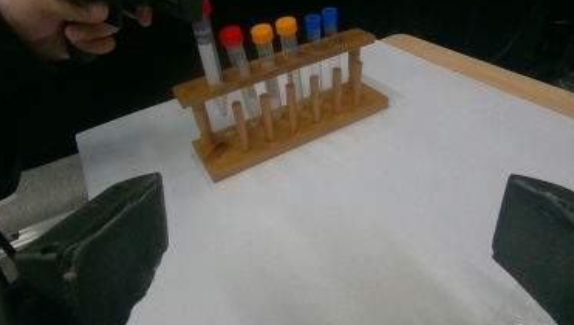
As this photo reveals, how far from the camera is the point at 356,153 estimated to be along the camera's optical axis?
1.205 ft

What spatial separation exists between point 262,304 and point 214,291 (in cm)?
4.0

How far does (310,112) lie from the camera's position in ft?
1.35

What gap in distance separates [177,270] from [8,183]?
186mm

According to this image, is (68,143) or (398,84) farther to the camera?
(68,143)

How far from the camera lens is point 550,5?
1248mm

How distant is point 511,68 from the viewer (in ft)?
4.64

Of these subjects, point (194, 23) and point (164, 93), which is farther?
point (164, 93)

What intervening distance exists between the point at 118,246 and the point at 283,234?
0.23m

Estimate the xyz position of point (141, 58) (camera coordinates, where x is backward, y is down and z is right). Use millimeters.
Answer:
(-1109, -341, -474)

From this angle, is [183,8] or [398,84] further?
[398,84]

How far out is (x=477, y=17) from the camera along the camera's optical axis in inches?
52.89

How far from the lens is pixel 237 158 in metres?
0.36

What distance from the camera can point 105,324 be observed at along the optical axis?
0.206 feet

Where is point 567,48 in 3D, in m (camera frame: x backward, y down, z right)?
(-1.336, -0.463, 1.139)

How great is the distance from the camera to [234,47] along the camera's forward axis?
32.4 centimetres

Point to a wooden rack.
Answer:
[277, 106]

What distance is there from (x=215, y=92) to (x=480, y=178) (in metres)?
0.27
